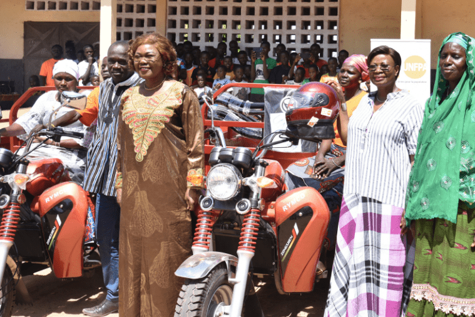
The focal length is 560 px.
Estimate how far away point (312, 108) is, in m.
2.914
